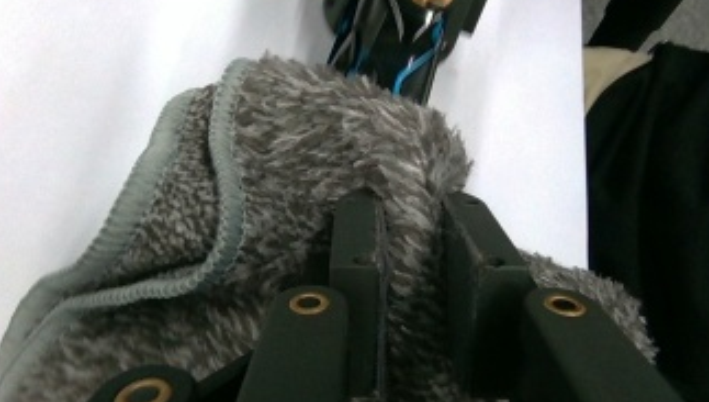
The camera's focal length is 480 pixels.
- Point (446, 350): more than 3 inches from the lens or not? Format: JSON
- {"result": true}
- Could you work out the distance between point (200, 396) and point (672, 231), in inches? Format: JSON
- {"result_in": 11.2}
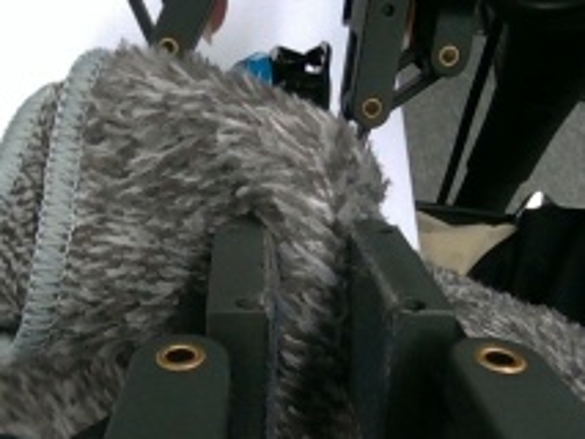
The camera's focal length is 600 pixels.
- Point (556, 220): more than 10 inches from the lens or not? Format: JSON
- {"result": true}
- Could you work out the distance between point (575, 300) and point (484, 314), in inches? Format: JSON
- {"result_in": 11.5}
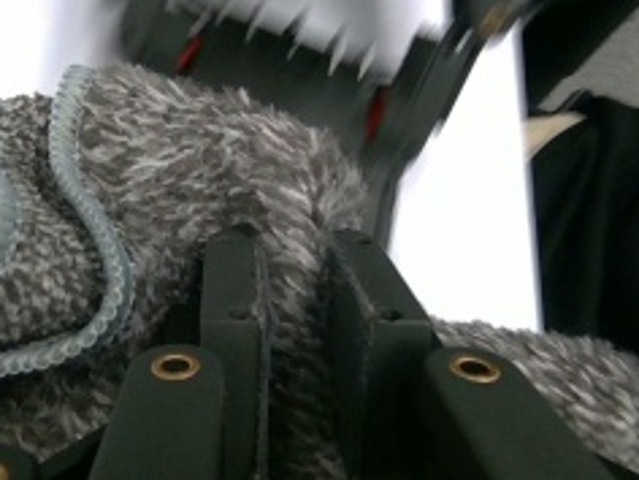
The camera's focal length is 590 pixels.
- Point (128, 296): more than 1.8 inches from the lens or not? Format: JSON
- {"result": true}
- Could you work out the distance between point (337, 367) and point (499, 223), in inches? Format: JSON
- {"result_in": 4.6}
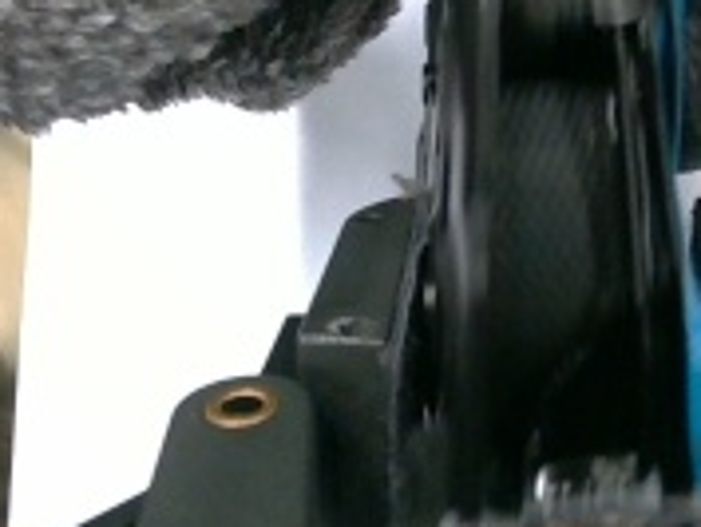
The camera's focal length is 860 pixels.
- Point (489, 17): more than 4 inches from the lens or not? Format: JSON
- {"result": false}
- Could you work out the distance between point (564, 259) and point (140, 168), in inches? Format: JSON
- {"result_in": 6.5}
